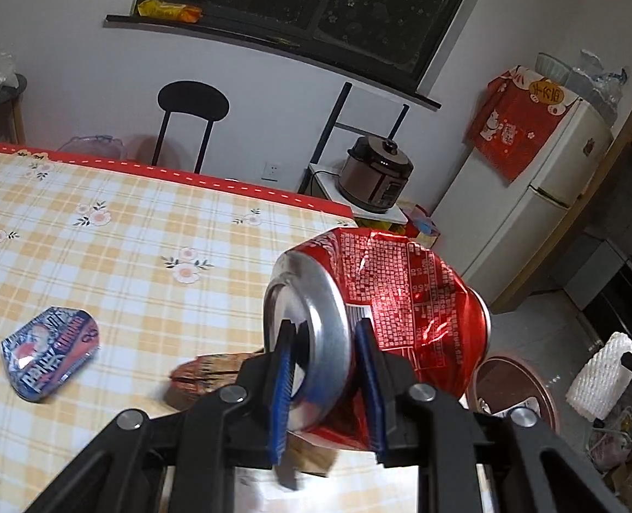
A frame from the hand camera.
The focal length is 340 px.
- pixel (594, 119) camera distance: 1033 mm
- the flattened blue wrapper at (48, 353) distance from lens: 252 mm
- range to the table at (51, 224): 385 mm
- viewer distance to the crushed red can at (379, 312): 125 mm
